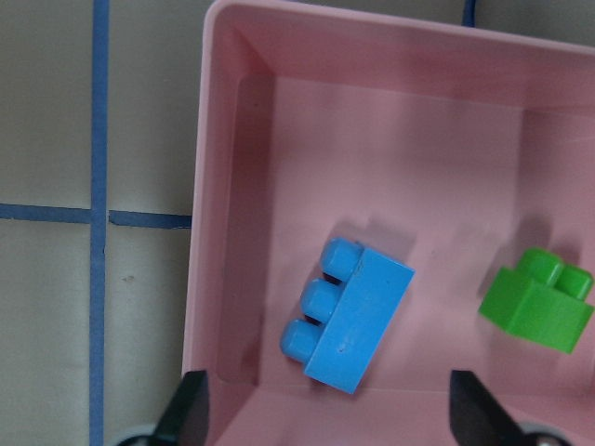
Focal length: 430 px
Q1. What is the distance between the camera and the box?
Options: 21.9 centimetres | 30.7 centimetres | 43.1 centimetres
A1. 30.7 centimetres

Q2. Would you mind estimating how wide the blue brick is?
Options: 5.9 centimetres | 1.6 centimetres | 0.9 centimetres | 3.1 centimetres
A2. 5.9 centimetres

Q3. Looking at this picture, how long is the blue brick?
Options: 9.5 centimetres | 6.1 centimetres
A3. 9.5 centimetres

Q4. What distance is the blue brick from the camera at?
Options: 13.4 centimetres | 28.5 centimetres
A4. 28.5 centimetres

